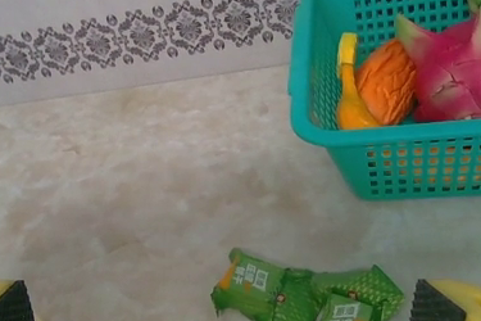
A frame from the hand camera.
Suppose someone at the camera is told the orange fruit at pixel (385,81) is rightward of the dragon fruit at pixel (476,64). Were they told the truth?
No.
If a scanner swept across the photo starting from its left edge, which would it reach first, the orange fruit at pixel (385,81) or the dragon fruit at pixel (476,64)?
The orange fruit.
